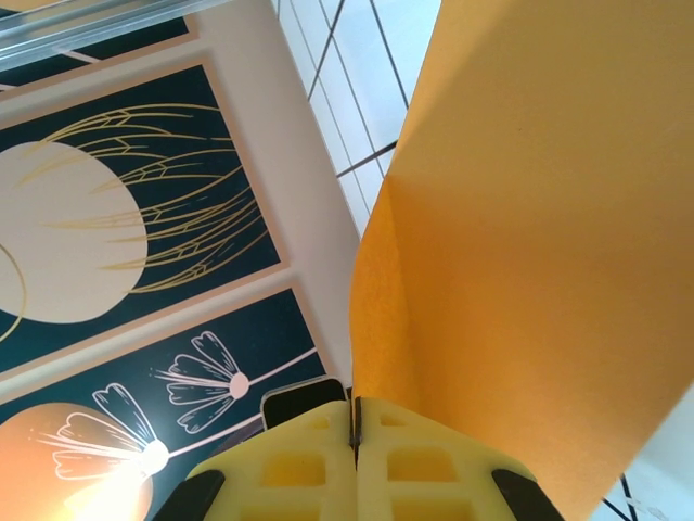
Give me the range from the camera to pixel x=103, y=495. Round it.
25 in

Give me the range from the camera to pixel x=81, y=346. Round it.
24 in

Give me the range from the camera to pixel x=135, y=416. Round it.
25 in

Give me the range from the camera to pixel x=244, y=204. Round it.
25 in

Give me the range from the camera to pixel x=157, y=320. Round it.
25 in

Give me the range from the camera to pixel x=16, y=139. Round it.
23 in

